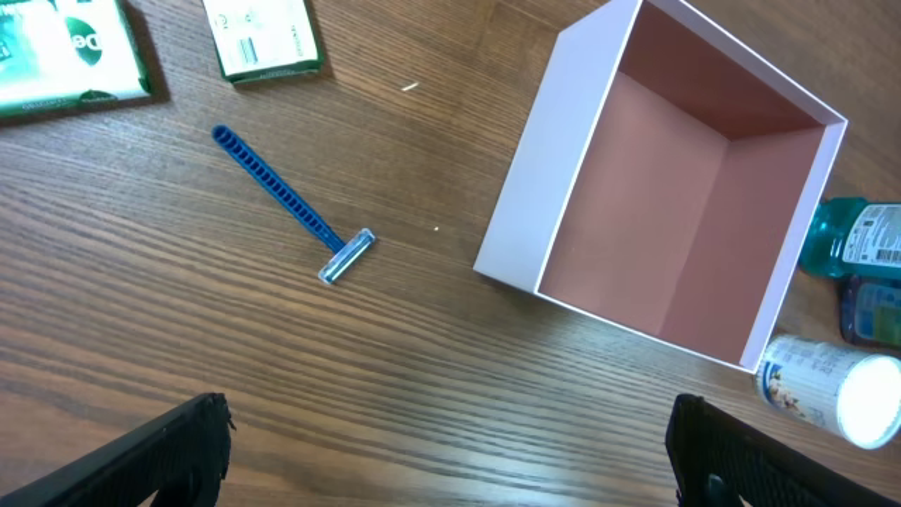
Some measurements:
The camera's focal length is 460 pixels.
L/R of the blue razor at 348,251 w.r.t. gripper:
Left
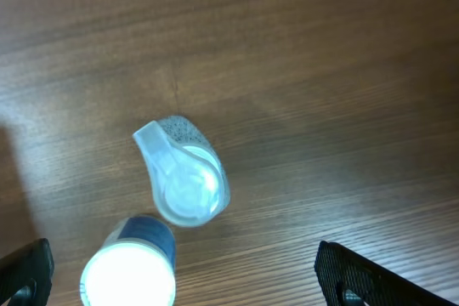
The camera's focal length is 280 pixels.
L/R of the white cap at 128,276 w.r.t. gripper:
Left
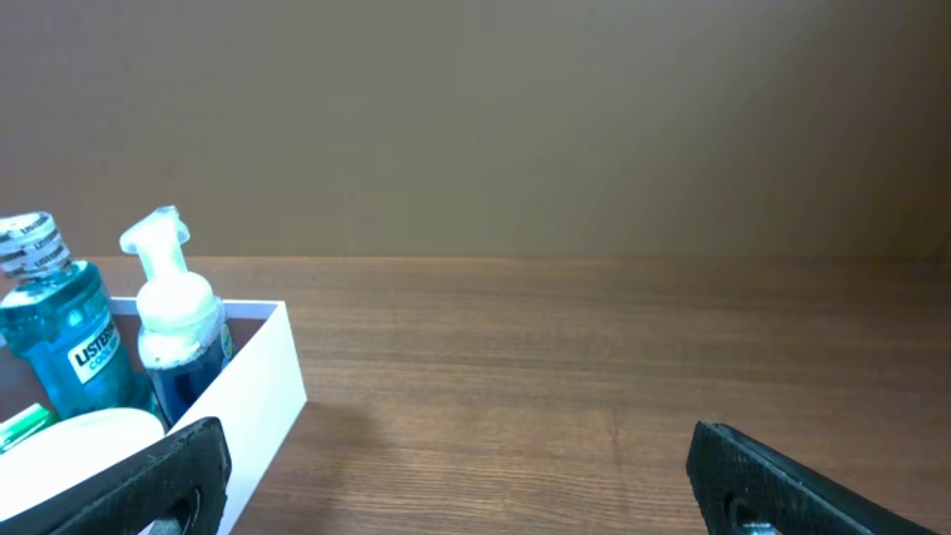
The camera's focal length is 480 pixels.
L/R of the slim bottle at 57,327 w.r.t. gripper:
Left
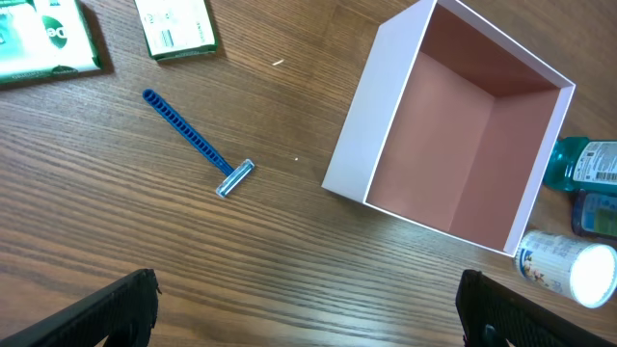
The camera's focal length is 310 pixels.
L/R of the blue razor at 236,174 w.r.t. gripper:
Left
